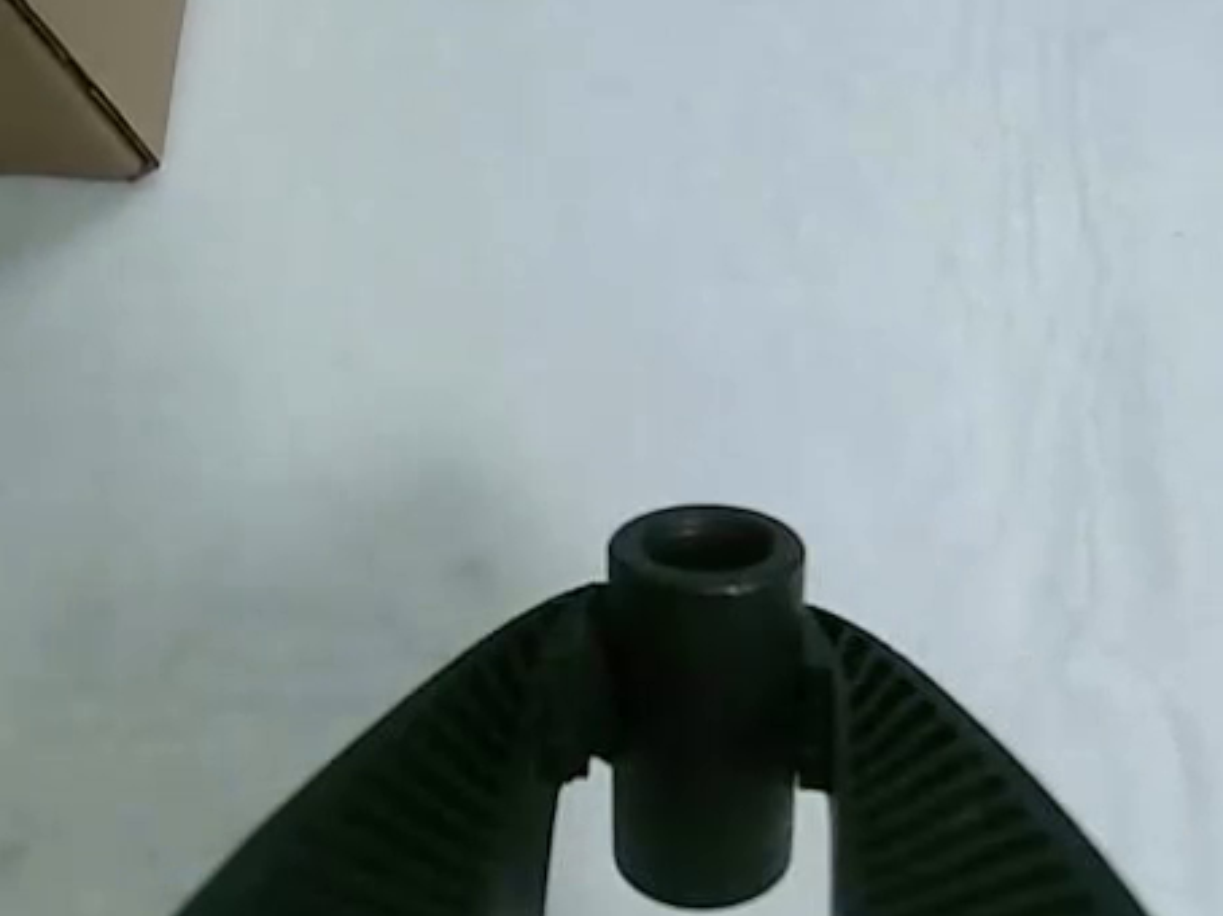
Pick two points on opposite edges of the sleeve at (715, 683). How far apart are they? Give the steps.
Physical size ≈ 4.3 cm
Edge pixels: (708, 507), (725, 905)
Apparent size = √((725 − 708)² + (905 − 507)²) = 398 px
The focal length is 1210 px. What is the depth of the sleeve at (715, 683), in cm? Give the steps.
Distance = focal length × physical size ÷ apparent size = 1210 × 4.3 ÷ 398 = 13.1 cm
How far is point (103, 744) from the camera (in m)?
0.174
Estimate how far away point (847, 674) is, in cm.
12.4
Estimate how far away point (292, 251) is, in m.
0.198
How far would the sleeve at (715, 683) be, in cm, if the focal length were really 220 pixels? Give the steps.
Distance = focal length × physical size ÷ apparent size = 220 × 4.3 ÷ 398 = 2.4 cm
